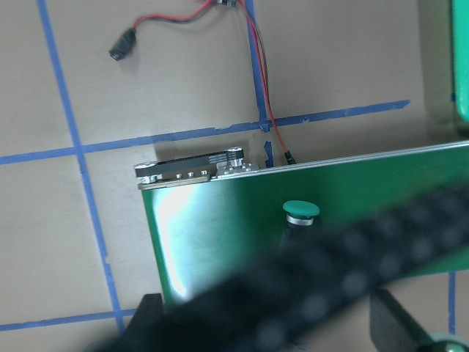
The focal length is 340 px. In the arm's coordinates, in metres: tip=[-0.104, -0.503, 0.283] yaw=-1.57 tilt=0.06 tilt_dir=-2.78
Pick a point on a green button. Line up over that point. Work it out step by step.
Green button: pixel (300, 209)
Where the gripper would land: (262, 299)
Offset right in the picture ≈ 0.061 m
Offset up in the picture ≈ -0.016 m, ignoring height (the point only appears above the landing spot because of the viewpoint)
Picture right, in the arm's axes = (cos(yaw), sin(yaw)) = (cos(-1.57), sin(-1.57)) = (0.001, -1.000)
Picture up, in the arm's axes = (-sin(yaw), cos(yaw)) = (1.000, 0.001)
Move = offset right × picture right + offset up × picture up = 0.061 × (0.001, -1.000) + (-0.016) × (1.000, 0.001) = (-0.016, -0.061) m
Goal = tip + move = (-0.104, -0.503) + (-0.016, -0.061) = (-0.120, -0.564) m
Length of the move = √((-0.016)² + (-0.061)²) = 0.063 m
Lined up already (within 0.02 m)? 0.063 ≥ 0.02, so no
